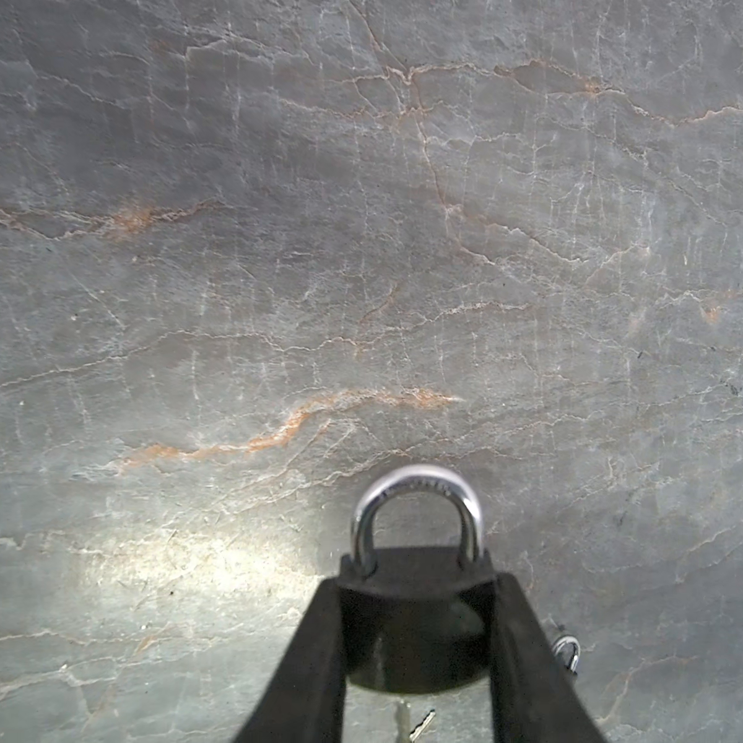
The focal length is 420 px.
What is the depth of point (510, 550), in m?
0.274
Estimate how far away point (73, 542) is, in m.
0.189
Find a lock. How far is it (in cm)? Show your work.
Position in the image: (415, 594)
Edges: (337, 578), (495, 578)
Span in pixels = 495 - 337 = 158 px
Real span ~ 3.3 cm
Distance from the camera = focal length * real span / span in pixels = 420 * 3.3 / 158 = 8.8 cm
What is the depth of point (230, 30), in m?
0.193
